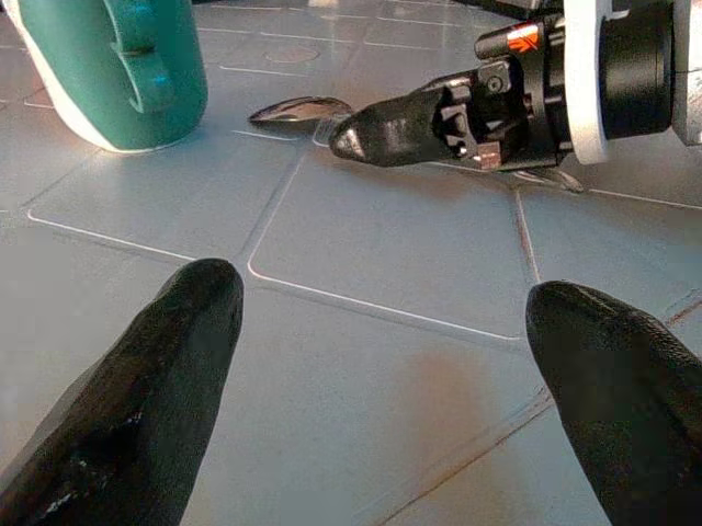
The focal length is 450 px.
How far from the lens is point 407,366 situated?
0.431 ft

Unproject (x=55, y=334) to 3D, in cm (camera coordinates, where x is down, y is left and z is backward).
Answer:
(2.4, 9.6, -14.1)

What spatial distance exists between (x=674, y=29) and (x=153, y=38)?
0.196 m

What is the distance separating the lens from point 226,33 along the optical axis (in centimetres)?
43.2

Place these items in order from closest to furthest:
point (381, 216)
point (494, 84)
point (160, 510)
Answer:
1. point (160, 510)
2. point (494, 84)
3. point (381, 216)

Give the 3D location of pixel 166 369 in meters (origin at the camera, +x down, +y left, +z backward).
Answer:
(0.016, 0.027, -0.064)

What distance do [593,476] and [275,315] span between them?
0.329 ft

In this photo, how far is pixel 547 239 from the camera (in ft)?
0.578

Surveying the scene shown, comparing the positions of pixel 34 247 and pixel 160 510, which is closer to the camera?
pixel 160 510

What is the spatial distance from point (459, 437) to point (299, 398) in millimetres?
44

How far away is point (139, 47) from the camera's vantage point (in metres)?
0.182

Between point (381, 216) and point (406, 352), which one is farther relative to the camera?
point (381, 216)

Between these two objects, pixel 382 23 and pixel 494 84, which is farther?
pixel 382 23

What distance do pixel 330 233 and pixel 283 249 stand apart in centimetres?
2.0

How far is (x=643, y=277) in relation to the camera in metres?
0.159

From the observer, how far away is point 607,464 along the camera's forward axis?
0.235 feet

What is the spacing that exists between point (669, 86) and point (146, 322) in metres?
0.169

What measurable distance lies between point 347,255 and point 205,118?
0.158 meters

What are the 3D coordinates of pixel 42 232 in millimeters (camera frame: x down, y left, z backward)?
(-12, 129, -182)

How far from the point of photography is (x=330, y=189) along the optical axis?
0.206 metres

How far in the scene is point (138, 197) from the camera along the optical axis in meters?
0.202

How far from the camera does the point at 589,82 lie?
0.483 ft

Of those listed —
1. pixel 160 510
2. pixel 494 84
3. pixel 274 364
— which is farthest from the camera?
pixel 494 84
